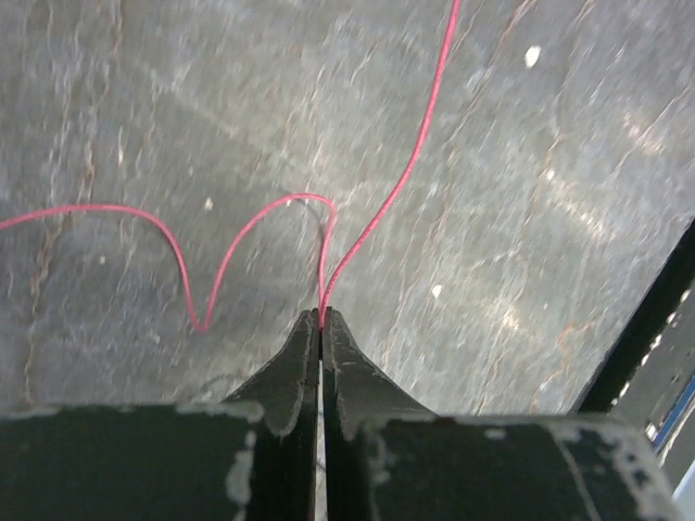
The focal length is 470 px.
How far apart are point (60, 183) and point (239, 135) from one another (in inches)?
2.01

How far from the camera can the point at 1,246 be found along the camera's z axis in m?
0.118

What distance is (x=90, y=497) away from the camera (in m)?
0.029

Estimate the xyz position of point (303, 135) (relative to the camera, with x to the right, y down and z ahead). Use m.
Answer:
(-0.014, -0.040, 0.149)

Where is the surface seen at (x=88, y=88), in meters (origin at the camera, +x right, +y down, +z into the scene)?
(-0.068, -0.045, 0.119)

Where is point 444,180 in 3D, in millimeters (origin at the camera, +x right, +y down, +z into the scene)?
(37, -30, 179)

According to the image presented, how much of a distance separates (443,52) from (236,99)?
7.7 centimetres

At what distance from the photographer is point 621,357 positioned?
26.9 cm

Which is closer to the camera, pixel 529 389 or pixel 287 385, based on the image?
pixel 287 385

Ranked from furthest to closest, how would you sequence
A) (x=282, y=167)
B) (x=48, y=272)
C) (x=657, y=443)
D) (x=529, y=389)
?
(x=657, y=443)
(x=529, y=389)
(x=282, y=167)
(x=48, y=272)

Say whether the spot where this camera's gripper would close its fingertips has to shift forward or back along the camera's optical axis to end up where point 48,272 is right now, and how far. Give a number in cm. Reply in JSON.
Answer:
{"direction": "back", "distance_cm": 2.4}

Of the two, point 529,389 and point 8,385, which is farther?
point 529,389

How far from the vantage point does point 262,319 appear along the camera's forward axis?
0.518ft

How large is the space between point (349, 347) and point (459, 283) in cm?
9.8

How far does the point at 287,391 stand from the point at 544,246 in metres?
0.166

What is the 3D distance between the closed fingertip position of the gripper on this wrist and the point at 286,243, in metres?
0.029

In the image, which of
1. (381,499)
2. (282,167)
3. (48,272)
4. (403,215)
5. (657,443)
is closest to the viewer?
(381,499)

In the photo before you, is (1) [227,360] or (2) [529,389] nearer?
(1) [227,360]

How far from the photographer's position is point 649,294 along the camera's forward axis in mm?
267

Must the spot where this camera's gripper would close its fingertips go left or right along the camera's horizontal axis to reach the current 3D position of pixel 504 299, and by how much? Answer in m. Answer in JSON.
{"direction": "right", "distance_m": 0.078}

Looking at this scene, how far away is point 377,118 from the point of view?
160 mm

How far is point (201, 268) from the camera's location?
144 millimetres

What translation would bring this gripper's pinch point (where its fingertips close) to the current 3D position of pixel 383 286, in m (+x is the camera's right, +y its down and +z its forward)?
(0.022, -0.010, 0.029)

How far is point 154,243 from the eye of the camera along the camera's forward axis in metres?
0.136

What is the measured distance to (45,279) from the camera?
0.125m

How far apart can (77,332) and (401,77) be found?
13.1 cm

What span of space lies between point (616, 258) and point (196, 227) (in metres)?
0.207
